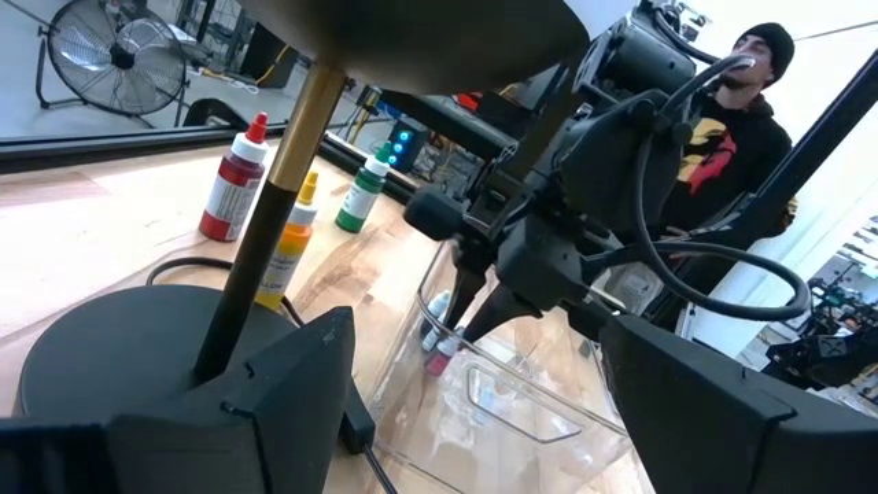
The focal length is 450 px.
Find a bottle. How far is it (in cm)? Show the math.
Location: (242, 170)
Opposite edges: (214, 239), (263, 113)
Size in pixels = sqrt((263 - 214)^2 + (239 - 113)^2) = 135 px
Physical size ≈ 12.6 cm
Distance = focal length * physical size / size in pixels = 450 * 12.6 / 135 = 42.0 cm
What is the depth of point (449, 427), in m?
0.30
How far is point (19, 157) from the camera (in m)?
0.36
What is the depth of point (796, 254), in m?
2.40
